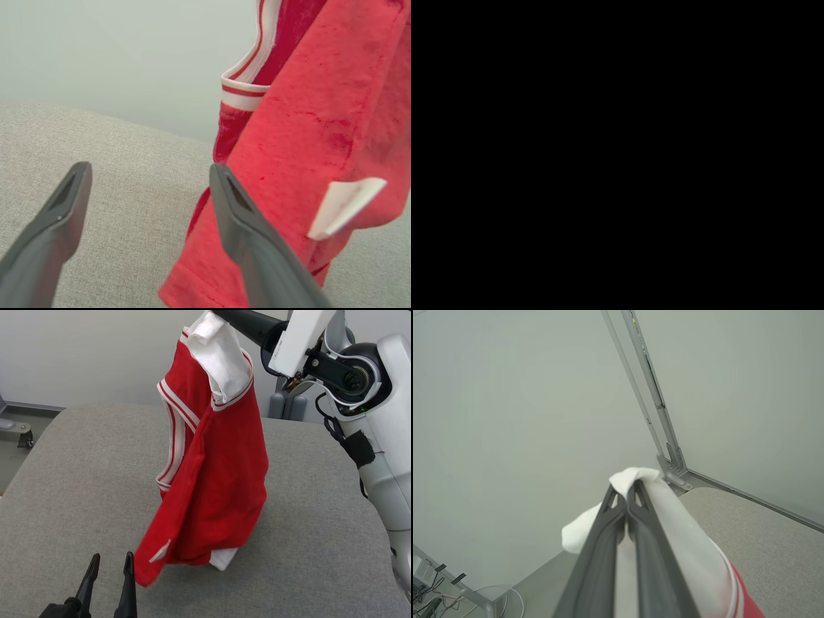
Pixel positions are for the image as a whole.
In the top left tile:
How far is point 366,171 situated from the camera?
139 mm

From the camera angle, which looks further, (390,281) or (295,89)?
(390,281)

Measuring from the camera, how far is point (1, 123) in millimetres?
374

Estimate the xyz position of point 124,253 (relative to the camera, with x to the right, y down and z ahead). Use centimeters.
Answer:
(-7.2, 8.9, 25.3)

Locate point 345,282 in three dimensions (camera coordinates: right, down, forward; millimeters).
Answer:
(139, 130, 326)

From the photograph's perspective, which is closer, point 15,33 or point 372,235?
point 372,235

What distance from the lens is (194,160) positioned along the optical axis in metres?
0.456

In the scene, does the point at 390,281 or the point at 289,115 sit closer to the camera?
the point at 289,115

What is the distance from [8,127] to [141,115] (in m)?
0.488

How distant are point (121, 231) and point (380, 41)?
23.6 cm

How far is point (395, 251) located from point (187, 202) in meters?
0.275

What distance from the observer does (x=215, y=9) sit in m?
0.751

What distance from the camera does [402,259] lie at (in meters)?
0.408

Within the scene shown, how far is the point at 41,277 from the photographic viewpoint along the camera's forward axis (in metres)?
0.061

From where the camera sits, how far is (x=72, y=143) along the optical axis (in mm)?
378

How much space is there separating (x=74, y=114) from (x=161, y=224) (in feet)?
0.983

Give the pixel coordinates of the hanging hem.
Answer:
(214, 304)

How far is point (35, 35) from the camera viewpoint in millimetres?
718
